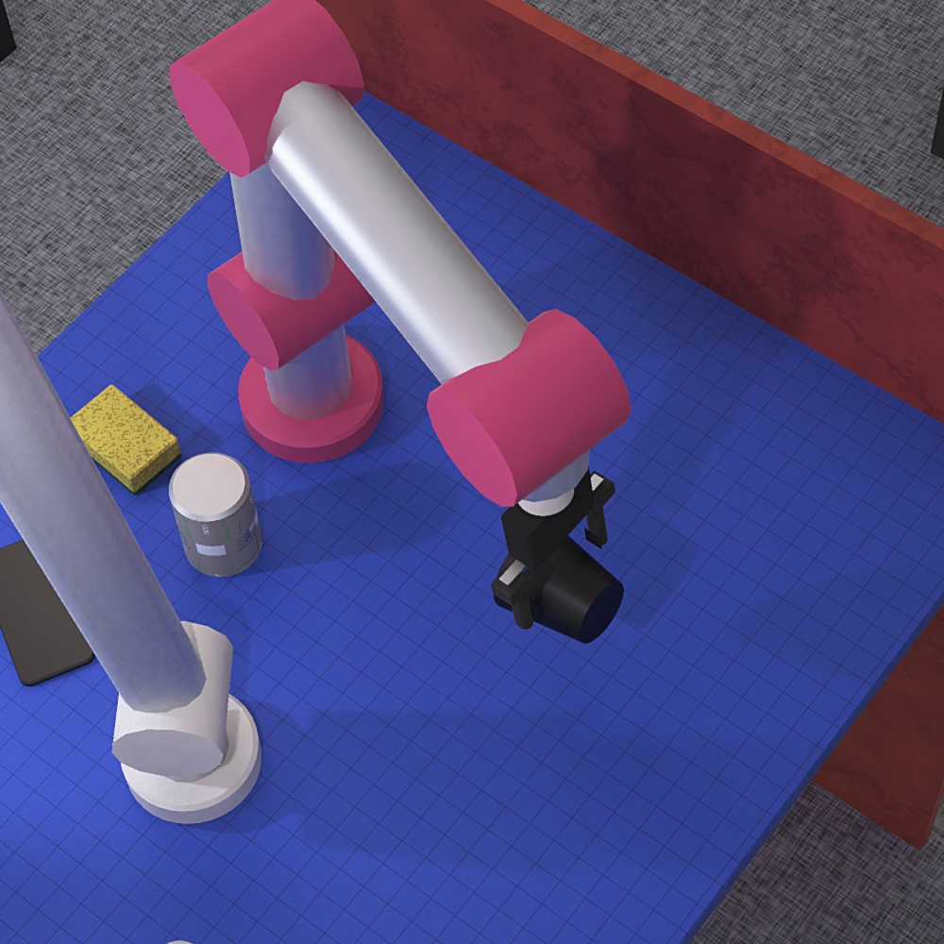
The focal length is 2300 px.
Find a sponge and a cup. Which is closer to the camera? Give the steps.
Sponge: pixel (126, 440), depth ≈ 221.3 cm
Cup: pixel (571, 593), depth ≈ 195.6 cm
Compare the depths: 195.6 < 221.3
Closer to the camera: cup
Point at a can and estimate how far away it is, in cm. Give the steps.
Pixel: (215, 514)
Endpoints: (177, 524), (254, 505)
Span in the image = √((254 − 177)² + (524 − 505)²) = 79 px
True span ≈ 7.2 cm
Depth = focal length × true span / span in the image = 2300 × 7.2 / 79 = 209.6 cm
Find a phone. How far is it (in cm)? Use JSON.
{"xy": [37, 620], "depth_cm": 213.9}
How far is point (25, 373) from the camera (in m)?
1.53
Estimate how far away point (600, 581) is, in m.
1.96
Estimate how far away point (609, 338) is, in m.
2.30
